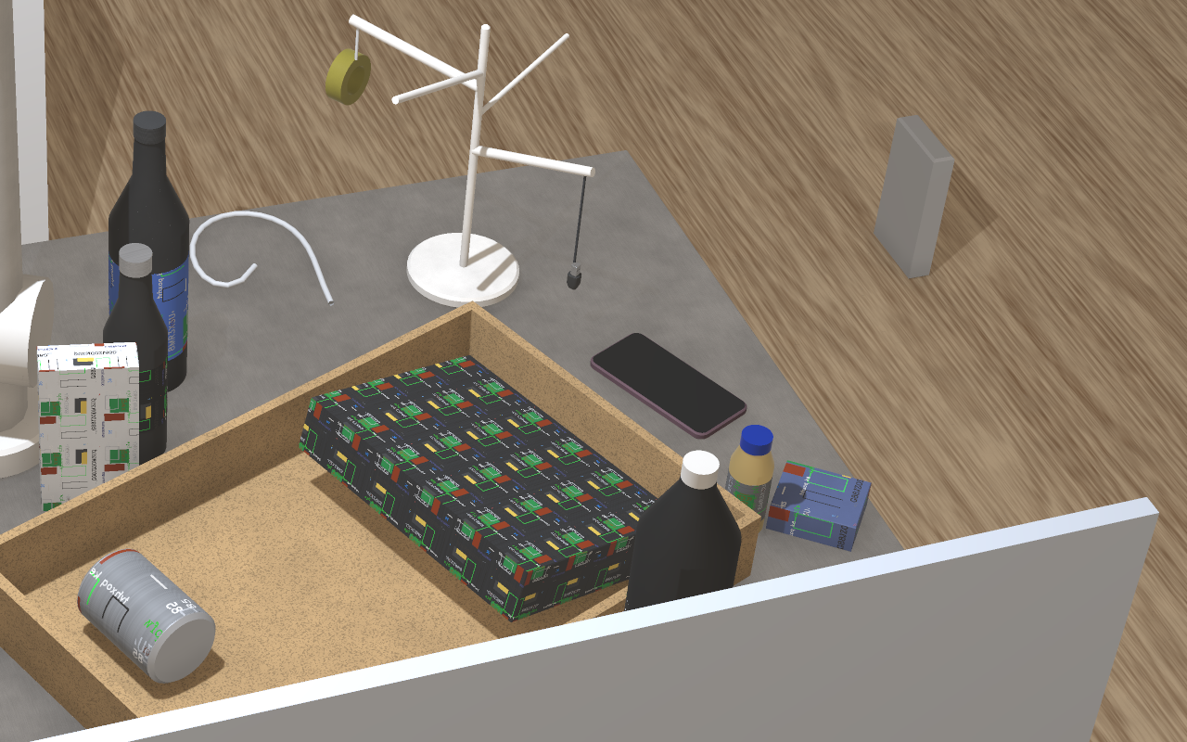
In this image, the depth of the bottle located at (752, 469) is roughly 2.69 metres.
From where the picture was taken, the can located at (146, 616) is about 2.48 metres away.
The distance from the camera to the phone located at (669, 386) is 2.89 metres.
Looking at pixel (722, 516) and the box located at (818, 505), what sits nearer the lens is pixel (722, 516).
Ranking pixel (440, 70) and pixel (52, 708) by depth, the farther comes out as pixel (440, 70).
